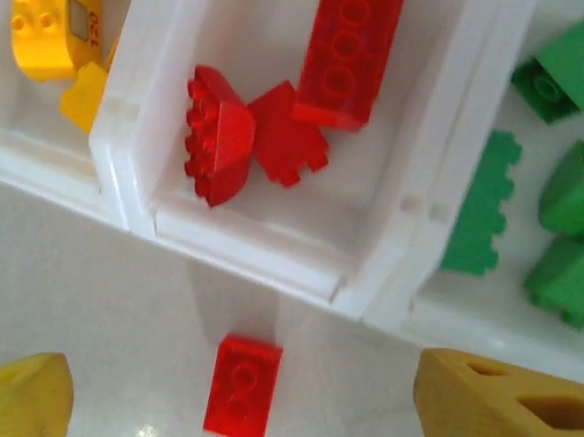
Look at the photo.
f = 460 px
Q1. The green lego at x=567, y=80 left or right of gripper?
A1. Right

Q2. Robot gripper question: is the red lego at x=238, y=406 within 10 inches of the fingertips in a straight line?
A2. Yes

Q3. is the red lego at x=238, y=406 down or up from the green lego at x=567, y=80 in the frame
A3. Down

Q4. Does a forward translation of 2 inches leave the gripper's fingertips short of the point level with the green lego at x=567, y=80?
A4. Yes

